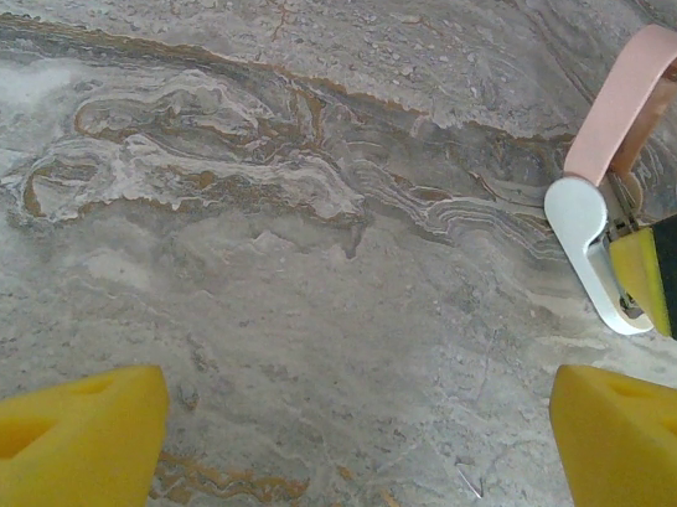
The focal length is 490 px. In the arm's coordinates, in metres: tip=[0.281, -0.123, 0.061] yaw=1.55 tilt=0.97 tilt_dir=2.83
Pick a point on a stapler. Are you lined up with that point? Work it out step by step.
Stapler: at (592, 203)
Spot straight below the gripper: (291, 411)
Error right in the image ≈ 0.103 m
Error up in the image ≈ 0.071 m
Image right, in the arm's axes = (cos(yaw), sin(yaw)) = (cos(1.55), sin(1.55)) = (0.021, 1.000)
Image up, in the arm's axes = (-sin(yaw), cos(yaw)) = (-1.000, 0.021)
Move = error right × image right + error up × image up = 0.103 × (0.021, 1.000) + 0.071 × (-1.000, 0.021) = (-0.069, 0.104) m
New position = tip + move = (0.281, -0.123) + (-0.069, 0.104) = (0.212, -0.019) m
Distance to move = √((-0.069)² + 0.104²) = 0.125 m
Lined up (within 0.02 m)? 0.125 ≥ 0.02, so no
